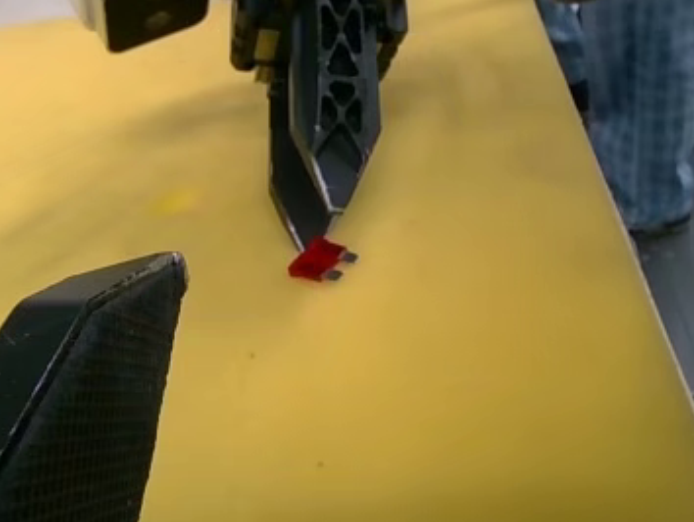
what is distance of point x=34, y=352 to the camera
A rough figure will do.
7 cm
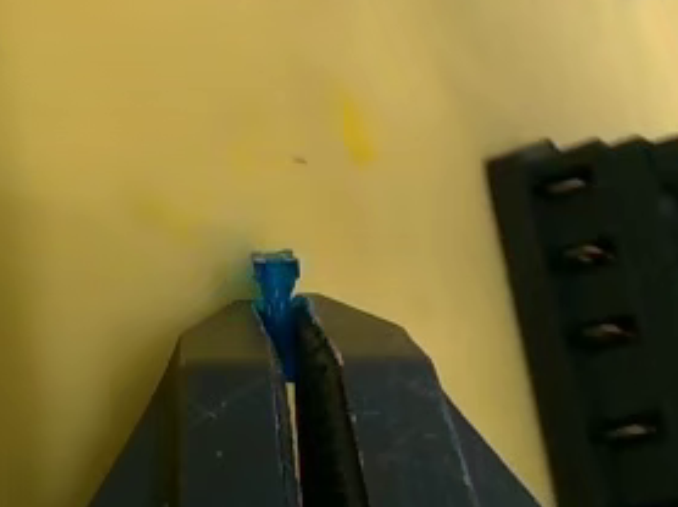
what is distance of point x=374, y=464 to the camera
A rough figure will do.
7 cm
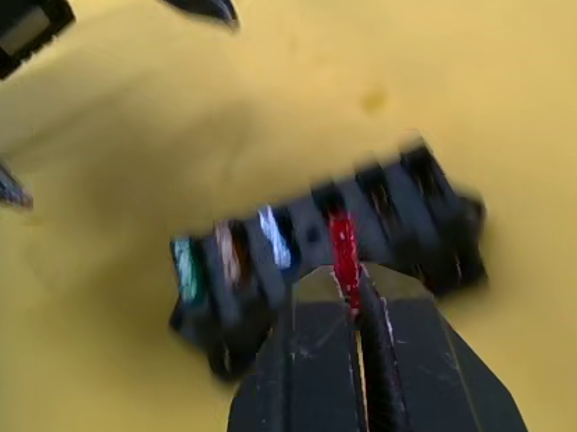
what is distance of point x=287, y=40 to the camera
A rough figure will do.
26 cm
